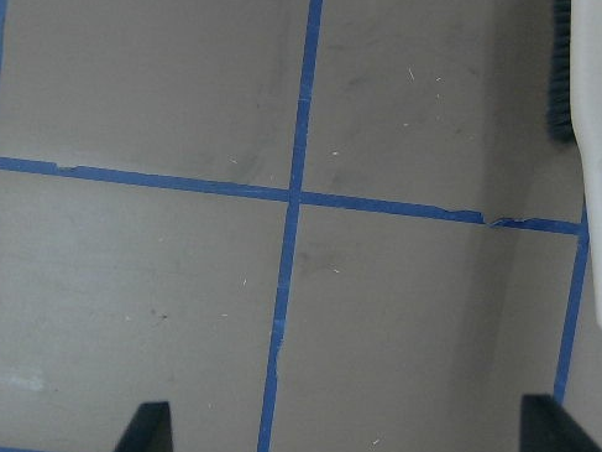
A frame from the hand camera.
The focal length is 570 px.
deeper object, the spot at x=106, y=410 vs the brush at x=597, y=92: the spot at x=106, y=410
